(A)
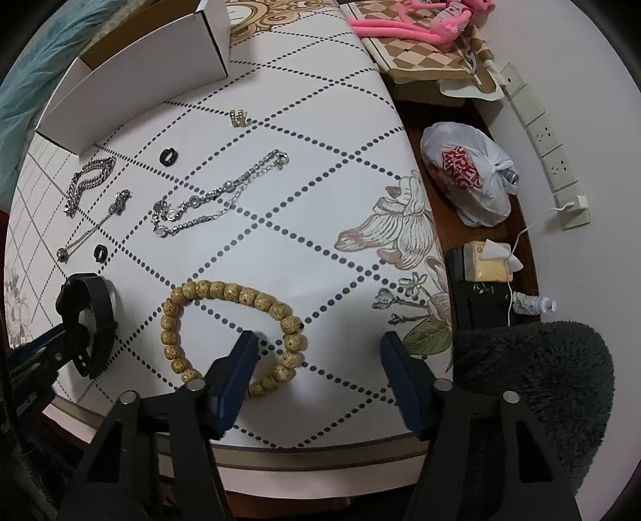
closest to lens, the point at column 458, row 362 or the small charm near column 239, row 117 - the small charm near column 239, row 117
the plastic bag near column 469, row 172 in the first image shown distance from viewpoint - 16 in
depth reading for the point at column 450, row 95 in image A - 17 in
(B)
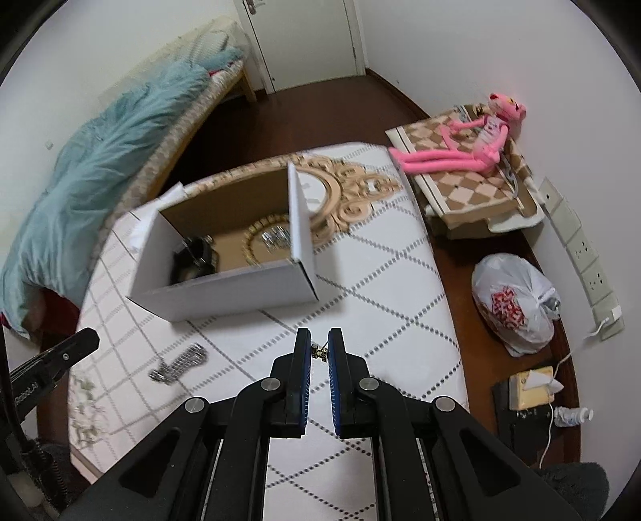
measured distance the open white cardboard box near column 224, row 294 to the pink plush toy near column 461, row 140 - 33 in
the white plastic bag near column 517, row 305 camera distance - 16 in
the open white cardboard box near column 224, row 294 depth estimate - 8 in
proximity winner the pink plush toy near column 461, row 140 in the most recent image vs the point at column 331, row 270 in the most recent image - the point at column 331, row 270 in the most recent image
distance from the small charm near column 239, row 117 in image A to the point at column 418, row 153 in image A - 24 in
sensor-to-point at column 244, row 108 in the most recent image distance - 69 in
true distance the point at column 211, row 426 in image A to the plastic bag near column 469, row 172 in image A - 22 in
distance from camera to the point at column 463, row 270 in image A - 21 in
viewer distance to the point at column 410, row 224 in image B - 10 in
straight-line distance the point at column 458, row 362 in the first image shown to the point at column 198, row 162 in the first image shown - 10 in
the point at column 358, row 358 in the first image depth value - 5 in
